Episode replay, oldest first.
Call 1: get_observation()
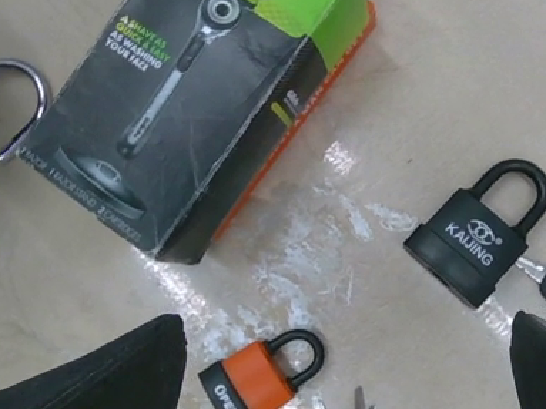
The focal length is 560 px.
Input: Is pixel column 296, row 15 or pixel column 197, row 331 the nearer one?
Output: pixel column 296, row 15
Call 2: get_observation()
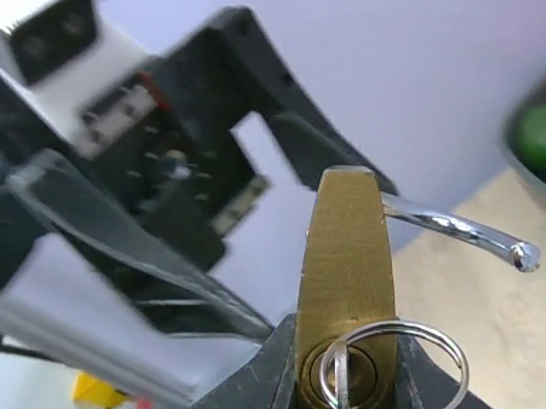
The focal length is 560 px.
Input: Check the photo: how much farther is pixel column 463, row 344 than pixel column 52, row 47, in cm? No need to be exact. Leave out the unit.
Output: 29
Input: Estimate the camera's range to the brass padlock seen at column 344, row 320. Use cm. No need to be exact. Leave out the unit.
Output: 9
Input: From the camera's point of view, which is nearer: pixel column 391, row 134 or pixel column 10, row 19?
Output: pixel column 10, row 19
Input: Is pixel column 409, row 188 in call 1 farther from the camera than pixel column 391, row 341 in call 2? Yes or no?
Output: yes
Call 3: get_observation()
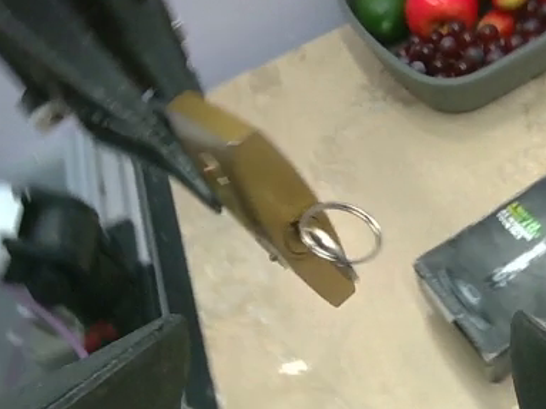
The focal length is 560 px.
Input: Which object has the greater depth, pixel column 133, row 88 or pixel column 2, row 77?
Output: pixel column 2, row 77
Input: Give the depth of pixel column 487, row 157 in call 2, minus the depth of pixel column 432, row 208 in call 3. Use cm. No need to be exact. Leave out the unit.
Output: 15
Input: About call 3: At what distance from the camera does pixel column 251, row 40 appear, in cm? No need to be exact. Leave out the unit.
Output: 75
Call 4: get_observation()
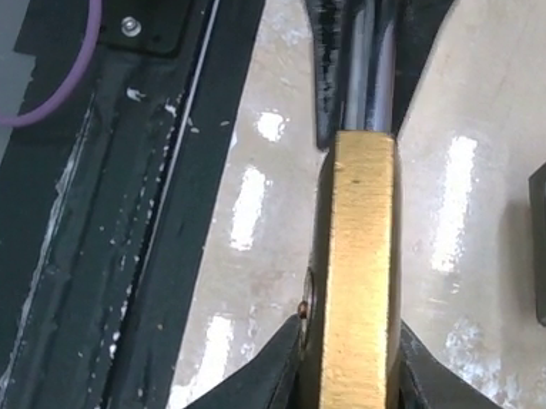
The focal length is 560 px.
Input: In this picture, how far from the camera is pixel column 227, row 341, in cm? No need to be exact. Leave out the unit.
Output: 37
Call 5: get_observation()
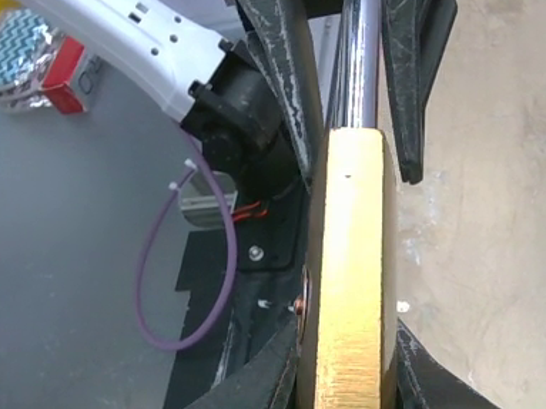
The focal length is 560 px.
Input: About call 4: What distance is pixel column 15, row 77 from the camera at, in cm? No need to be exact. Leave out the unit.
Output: 44
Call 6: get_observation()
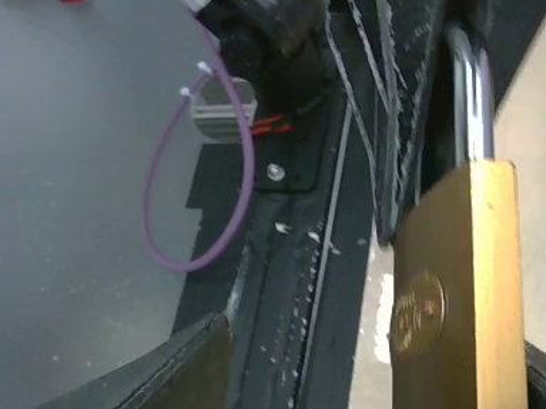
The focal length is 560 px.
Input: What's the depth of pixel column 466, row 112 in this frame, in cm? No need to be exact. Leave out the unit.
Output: 12
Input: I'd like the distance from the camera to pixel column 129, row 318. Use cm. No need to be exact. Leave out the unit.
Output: 47
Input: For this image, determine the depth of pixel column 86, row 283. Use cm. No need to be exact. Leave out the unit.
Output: 51
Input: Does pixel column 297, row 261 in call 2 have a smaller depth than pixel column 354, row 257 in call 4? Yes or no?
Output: no
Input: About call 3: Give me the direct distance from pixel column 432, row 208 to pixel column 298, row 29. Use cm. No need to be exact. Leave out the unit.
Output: 34
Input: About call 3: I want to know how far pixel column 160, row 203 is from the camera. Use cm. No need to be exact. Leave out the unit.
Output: 67
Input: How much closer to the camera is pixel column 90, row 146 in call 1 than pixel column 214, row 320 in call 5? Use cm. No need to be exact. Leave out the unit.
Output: 15
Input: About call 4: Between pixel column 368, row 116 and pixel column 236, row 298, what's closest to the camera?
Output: pixel column 368, row 116
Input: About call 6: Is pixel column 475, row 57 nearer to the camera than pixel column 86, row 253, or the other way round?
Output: pixel column 475, row 57
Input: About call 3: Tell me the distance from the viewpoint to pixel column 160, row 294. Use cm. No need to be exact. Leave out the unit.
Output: 60
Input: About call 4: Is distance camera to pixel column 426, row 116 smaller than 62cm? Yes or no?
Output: yes
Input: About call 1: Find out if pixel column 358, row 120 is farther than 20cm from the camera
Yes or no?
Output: yes
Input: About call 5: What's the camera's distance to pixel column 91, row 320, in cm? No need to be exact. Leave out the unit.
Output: 56
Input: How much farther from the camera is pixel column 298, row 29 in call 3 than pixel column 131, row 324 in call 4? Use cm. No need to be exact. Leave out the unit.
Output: 37
